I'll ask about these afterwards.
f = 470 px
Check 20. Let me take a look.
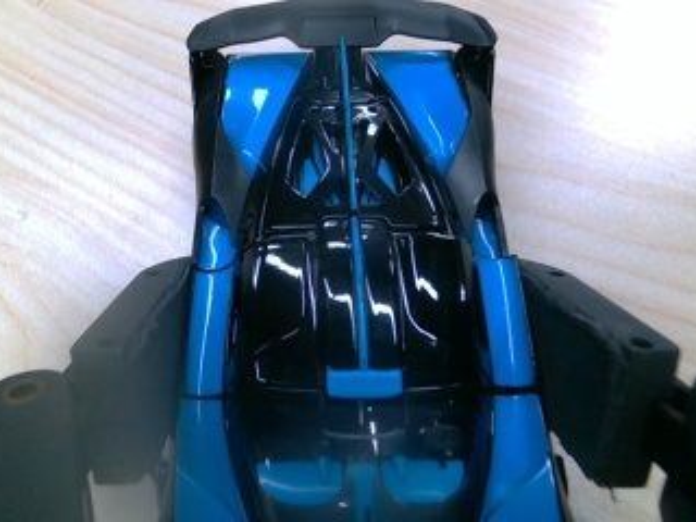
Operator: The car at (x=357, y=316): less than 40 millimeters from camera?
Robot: Nope.
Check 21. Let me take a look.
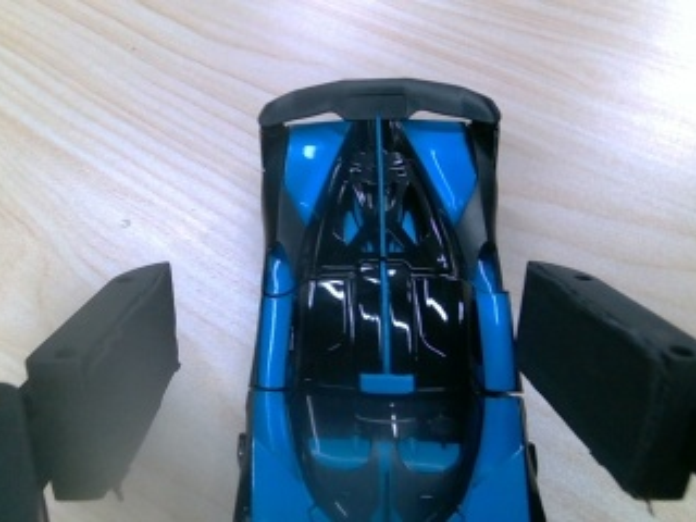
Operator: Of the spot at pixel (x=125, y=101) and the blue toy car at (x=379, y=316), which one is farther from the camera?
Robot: The spot at pixel (x=125, y=101).
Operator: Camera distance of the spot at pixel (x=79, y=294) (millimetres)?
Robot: 146 millimeters.
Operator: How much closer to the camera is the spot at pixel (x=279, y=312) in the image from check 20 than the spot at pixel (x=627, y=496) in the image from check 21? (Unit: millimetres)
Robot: 47 millimeters.
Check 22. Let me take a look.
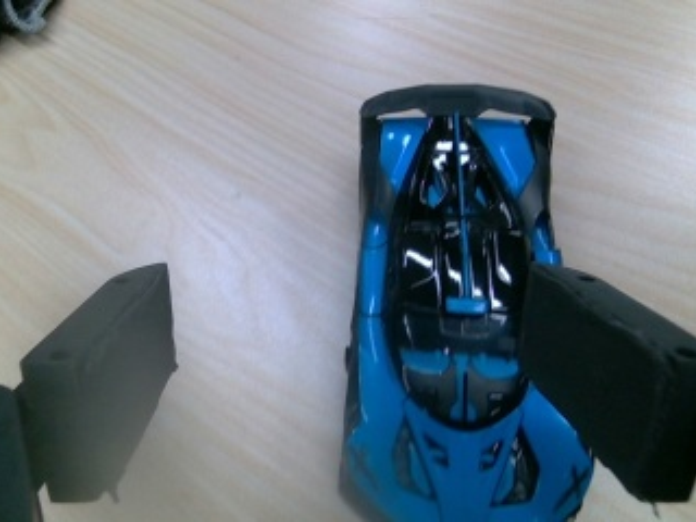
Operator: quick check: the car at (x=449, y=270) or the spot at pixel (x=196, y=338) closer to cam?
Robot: The car at (x=449, y=270).
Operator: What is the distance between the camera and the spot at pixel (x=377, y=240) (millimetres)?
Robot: 152 millimeters.
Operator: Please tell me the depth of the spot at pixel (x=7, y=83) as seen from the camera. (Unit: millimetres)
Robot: 234 millimeters.
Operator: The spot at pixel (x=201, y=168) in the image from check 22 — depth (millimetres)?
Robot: 204 millimeters.
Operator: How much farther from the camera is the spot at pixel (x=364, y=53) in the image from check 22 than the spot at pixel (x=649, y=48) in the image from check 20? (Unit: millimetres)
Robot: 81 millimeters.
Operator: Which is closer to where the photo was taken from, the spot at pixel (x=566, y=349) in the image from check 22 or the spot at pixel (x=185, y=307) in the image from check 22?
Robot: The spot at pixel (x=566, y=349) in the image from check 22.
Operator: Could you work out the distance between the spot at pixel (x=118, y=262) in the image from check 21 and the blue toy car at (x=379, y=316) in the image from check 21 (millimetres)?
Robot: 103 millimeters.
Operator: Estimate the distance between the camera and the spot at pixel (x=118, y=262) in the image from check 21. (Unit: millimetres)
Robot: 151 millimeters.
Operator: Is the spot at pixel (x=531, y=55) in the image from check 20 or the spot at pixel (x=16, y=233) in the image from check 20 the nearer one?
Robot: The spot at pixel (x=16, y=233) in the image from check 20.
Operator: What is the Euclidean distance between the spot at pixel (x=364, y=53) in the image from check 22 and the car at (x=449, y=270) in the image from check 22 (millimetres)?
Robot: 140 millimeters.
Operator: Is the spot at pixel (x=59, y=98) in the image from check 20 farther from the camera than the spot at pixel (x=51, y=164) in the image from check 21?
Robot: Nope.
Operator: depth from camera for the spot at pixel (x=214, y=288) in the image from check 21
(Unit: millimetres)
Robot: 147 millimeters.
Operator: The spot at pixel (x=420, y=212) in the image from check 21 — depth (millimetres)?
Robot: 95 millimeters.
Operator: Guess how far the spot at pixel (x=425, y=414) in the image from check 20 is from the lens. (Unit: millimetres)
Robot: 78 millimeters.
